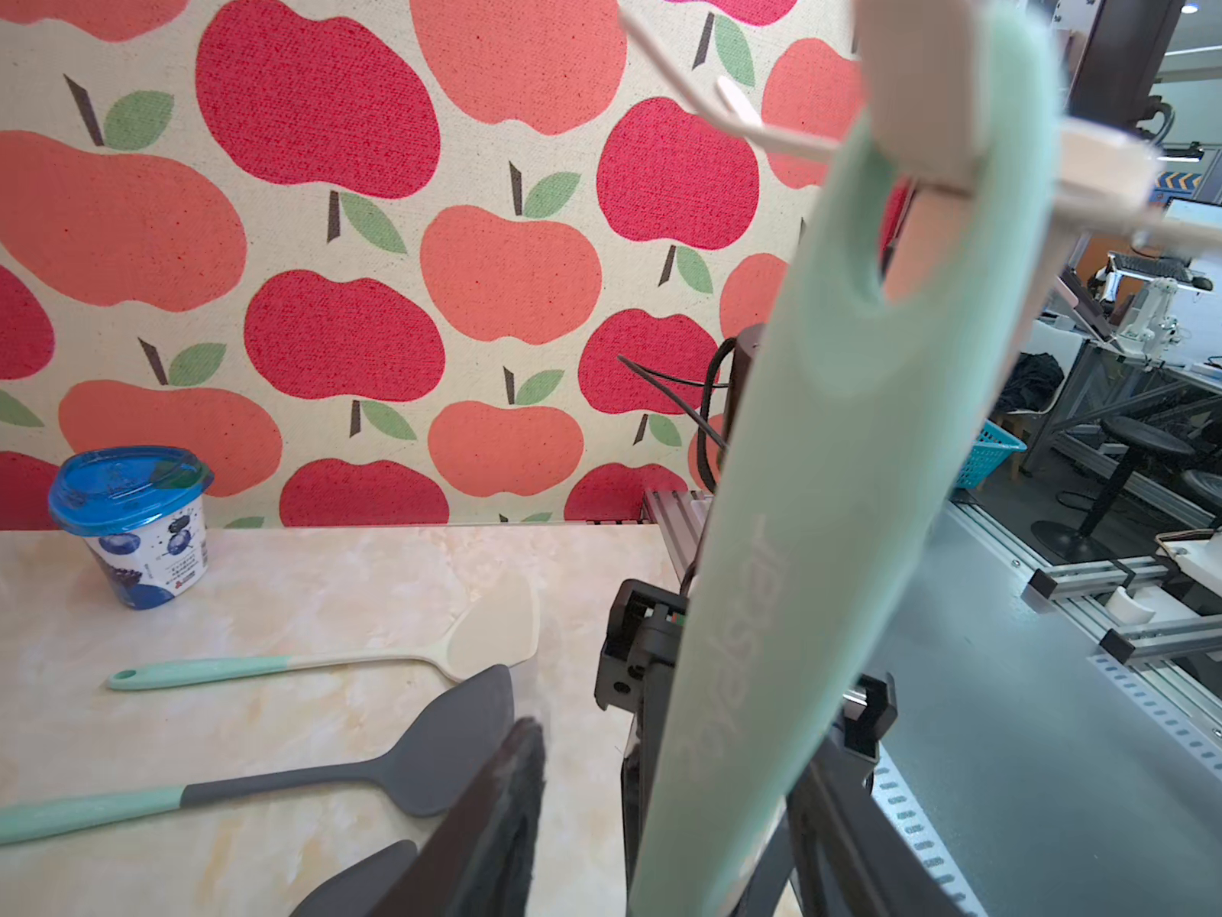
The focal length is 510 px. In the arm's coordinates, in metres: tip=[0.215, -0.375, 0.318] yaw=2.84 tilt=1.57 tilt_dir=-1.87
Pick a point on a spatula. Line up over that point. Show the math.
Spatula: pixel (446, 746)
Going straight down, the gripper lands: below the image
Offset right in the image ≈ -0.121 m
Offset up in the image ≈ 0.176 m
Image right, in the arm's axes = (cos(yaw), sin(yaw)) = (cos(2.84), sin(2.84)) = (-0.955, 0.297)
Image up, in the arm's axes = (-sin(yaw), cos(yaw)) = (-0.297, -0.955)
Move = offset right × image right + offset up × image up = -0.121 × (-0.955, 0.297) + 0.176 × (-0.297, -0.955) = (0.063, -0.204) m
Target = tip + move = (0.215, -0.375) + (0.063, -0.204) = (0.278, -0.579) m
Distance to move = √(0.063² + (-0.204)²) = 0.214 m
Lined up before the move (within 0.02 m)? 0.214 ≥ 0.02, so no
